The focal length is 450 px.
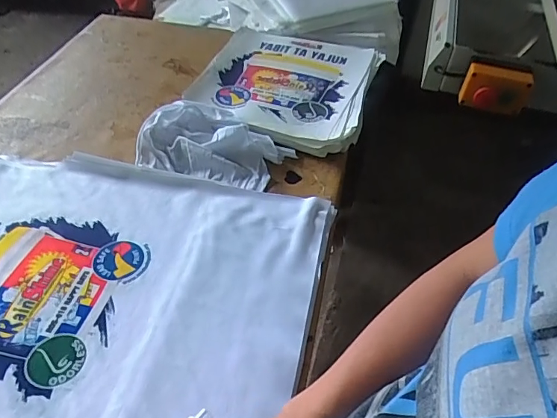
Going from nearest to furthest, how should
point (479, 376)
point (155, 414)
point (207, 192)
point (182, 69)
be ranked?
point (479, 376)
point (155, 414)
point (207, 192)
point (182, 69)

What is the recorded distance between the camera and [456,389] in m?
0.227

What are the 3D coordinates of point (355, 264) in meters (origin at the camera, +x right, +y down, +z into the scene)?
(0.261, 0.190, 1.526)

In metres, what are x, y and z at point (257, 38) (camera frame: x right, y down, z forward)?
(-0.057, -0.456, 1.196)

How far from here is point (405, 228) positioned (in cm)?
173.1

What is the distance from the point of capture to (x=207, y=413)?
1.726 feet

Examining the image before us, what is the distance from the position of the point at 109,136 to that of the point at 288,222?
0.427 metres

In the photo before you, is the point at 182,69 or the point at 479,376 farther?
the point at 182,69

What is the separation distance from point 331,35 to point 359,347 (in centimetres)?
99.5

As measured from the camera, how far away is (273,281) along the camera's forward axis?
2.147 ft

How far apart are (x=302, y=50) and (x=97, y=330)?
824 mm

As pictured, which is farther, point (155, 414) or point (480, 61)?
point (480, 61)

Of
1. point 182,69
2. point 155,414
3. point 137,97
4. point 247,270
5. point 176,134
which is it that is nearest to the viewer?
point 155,414

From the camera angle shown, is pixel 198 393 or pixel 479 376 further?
pixel 198 393

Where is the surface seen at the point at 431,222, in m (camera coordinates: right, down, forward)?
(0.600, 0.054, 1.758)

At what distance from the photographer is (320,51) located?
1.131 m

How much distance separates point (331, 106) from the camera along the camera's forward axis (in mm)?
939

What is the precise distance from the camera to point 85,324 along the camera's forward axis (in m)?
0.602

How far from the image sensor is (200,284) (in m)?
0.644

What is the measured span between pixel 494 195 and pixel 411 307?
5.395 ft

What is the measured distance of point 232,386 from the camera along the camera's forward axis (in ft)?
1.803

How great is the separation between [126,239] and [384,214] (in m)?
1.237

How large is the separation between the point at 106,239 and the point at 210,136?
28.0 cm
